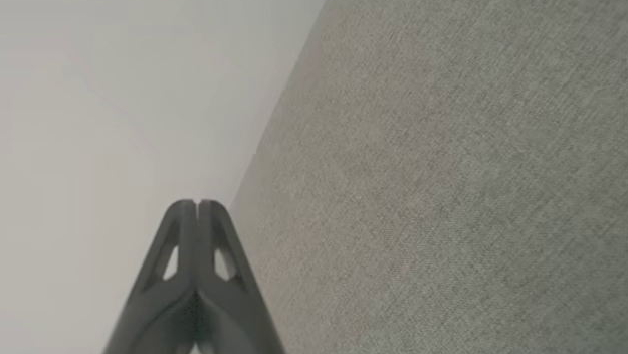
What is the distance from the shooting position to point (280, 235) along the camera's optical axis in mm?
344

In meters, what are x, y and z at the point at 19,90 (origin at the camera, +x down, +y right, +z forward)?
(-0.100, -0.344, 0.523)

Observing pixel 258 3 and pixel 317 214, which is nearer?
pixel 317 214

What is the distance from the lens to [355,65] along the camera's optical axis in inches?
11.87

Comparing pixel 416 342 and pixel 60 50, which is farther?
pixel 60 50

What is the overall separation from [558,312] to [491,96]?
0.255ft

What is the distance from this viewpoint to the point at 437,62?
235 millimetres

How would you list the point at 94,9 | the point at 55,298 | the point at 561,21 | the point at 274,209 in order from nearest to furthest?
the point at 561,21
the point at 274,209
the point at 94,9
the point at 55,298

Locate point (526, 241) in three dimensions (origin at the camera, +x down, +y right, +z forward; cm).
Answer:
(2.0, 6.5, 18.1)

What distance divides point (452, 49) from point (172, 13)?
392 millimetres

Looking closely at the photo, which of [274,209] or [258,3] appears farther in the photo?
[258,3]

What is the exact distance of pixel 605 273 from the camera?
0.159m

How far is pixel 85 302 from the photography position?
727 millimetres

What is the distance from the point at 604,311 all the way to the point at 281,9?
47.3 centimetres

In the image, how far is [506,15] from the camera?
0.206 m

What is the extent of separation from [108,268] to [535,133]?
65.4 cm

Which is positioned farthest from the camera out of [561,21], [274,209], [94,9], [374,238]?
[94,9]

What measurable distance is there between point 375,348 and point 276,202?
151mm

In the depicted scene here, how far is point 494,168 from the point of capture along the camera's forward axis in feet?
0.644

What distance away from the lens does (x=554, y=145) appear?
179mm

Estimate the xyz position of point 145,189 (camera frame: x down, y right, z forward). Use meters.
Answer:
(0.020, -0.225, 0.646)

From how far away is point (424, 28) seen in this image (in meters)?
0.249

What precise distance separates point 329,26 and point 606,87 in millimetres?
212
